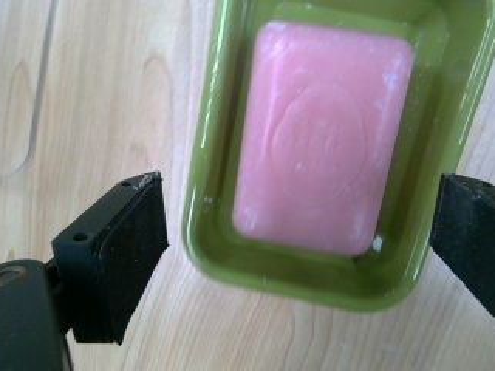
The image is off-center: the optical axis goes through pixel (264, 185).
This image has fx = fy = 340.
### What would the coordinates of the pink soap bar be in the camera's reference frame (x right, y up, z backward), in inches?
0.8, 0.6, -4.5

